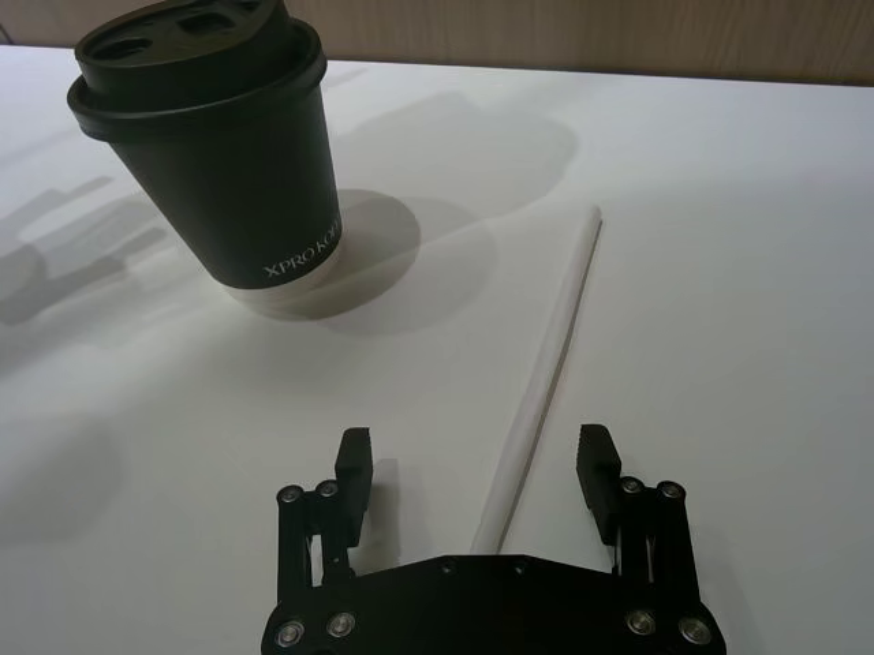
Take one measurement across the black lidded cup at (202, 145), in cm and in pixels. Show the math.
Actual size ≈ 7.2 cm
Opposite edges: (118, 154), (327, 133)
Size in pixels = √((327 − 118)² + (154 − 133)²) = 210 px
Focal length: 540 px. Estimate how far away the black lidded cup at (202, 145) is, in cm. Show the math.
Distance from the camera = focal length × actual size / size in pixels = 540 × 7.2 / 210 = 18.5 cm
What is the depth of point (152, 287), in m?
0.259
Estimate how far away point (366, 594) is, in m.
0.107
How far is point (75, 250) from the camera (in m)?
0.287
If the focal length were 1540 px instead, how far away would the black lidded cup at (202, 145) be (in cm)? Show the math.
Distance from the camera = focal length × actual size / size in pixels = 1540 × 7.2 / 210 = 52.8 cm
